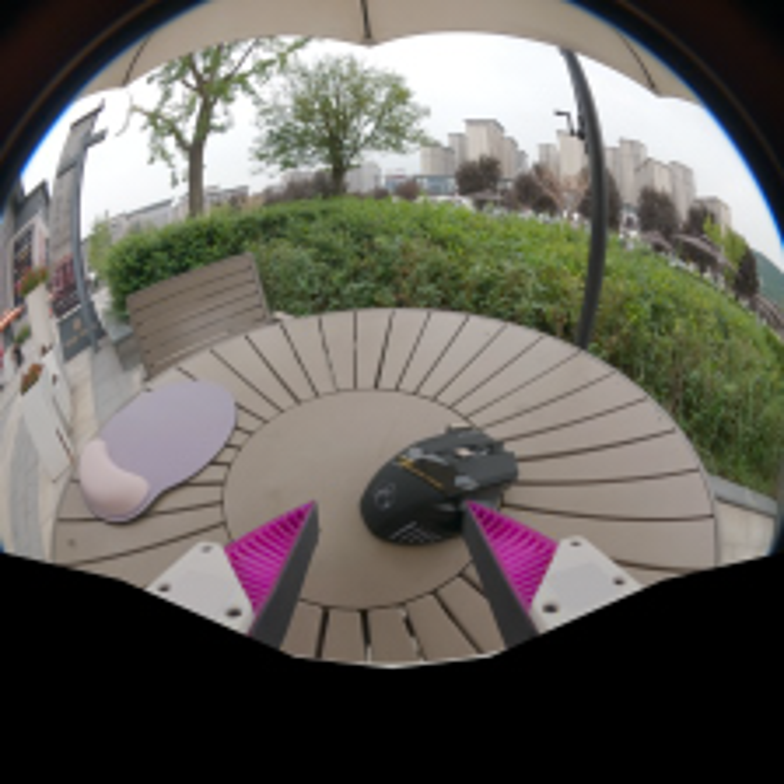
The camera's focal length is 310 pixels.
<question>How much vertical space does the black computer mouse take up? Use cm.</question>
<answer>It stands 4 centimetres high.</answer>
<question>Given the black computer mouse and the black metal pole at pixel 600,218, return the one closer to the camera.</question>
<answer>The black computer mouse is nearer.</answer>
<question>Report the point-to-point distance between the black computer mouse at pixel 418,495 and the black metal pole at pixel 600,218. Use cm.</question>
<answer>About 83 centimetres apart.</answer>
